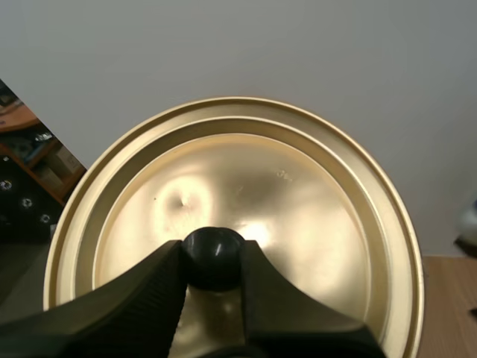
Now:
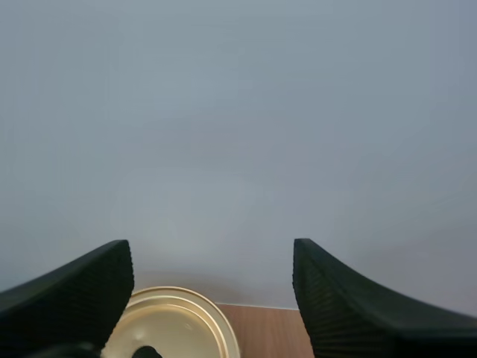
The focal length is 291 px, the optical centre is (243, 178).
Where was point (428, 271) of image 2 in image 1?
out of view
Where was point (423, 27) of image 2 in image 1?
out of view
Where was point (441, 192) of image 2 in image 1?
out of view
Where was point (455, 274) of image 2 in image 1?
out of view
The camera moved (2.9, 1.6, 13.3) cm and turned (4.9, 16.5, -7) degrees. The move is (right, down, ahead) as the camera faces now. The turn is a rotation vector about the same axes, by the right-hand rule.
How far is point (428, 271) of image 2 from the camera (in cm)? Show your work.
In image 1: out of view, so can't triangulate
Depth by eye ≈ 31.5 cm
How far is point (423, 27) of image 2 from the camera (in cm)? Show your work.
In image 1: out of view, so can't triangulate
Depth by eye ≈ 16.9 cm
